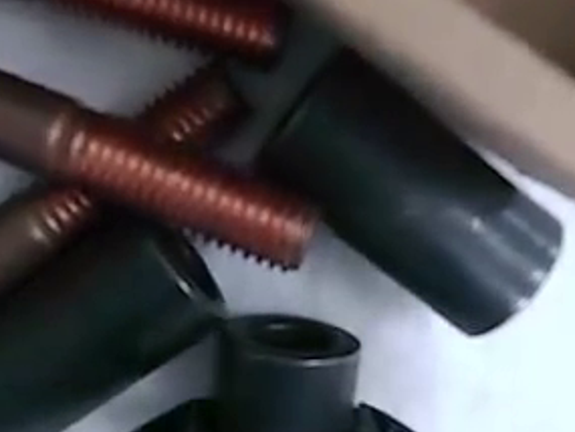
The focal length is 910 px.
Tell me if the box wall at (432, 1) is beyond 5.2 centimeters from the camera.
yep
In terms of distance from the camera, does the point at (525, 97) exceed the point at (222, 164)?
nope
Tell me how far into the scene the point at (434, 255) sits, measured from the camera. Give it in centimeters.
The depth at the point at (434, 255) is 10.7 centimeters.
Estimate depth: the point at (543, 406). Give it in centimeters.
The point at (543, 406) is at a depth of 12.9 centimeters.
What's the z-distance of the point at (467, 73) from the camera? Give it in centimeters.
Looking through the camera, the point at (467, 73) is about 8.0 centimeters away.
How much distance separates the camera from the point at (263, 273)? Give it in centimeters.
Relative to the camera, the point at (263, 273) sits at a depth of 12.4 centimeters.
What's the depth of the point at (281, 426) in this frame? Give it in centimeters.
The point at (281, 426) has a depth from the camera of 11.1 centimeters.
